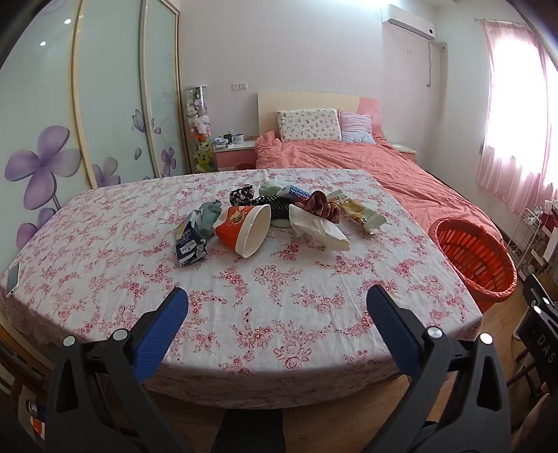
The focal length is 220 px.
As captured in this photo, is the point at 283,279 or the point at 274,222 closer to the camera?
the point at 283,279

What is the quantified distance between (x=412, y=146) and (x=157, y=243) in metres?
3.363

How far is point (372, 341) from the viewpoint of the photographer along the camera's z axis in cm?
21.2

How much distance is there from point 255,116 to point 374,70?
166.5 cm

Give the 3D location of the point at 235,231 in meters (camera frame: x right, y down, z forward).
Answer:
(-0.064, 0.004, 0.323)

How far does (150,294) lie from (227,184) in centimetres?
38.4

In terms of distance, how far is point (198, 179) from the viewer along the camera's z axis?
0.627 metres

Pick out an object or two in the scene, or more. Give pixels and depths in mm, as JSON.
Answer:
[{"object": "bench", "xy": [314, 313], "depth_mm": 251}]

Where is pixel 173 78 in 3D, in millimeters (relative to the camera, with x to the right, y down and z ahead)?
(-1151, -1667, 1749)

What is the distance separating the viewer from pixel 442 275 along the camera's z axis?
0.283 metres

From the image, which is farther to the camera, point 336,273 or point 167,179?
point 167,179

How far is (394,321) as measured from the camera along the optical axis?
0.261 ft

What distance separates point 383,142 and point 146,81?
2503 mm

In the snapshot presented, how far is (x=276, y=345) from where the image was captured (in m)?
0.217

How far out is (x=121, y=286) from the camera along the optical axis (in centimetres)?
27.3

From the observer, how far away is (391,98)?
2.172 metres

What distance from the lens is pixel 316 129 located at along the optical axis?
6.883 feet

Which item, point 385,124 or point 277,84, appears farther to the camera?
point 385,124
